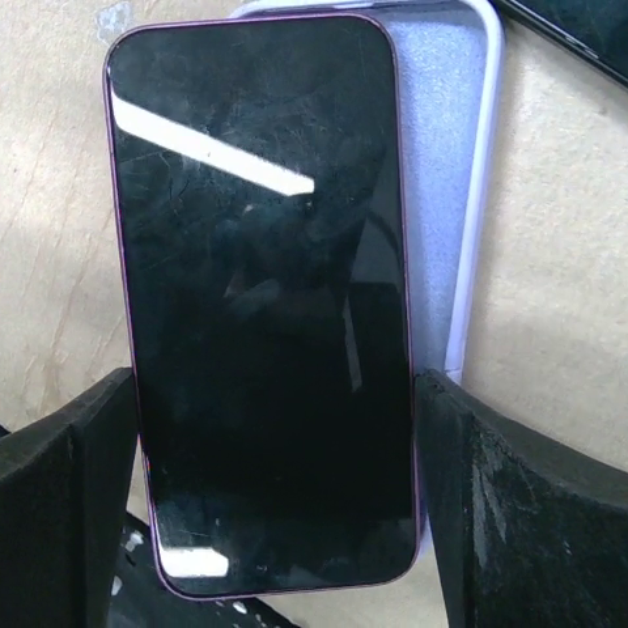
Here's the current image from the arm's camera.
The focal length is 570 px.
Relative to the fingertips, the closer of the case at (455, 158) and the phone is the phone.
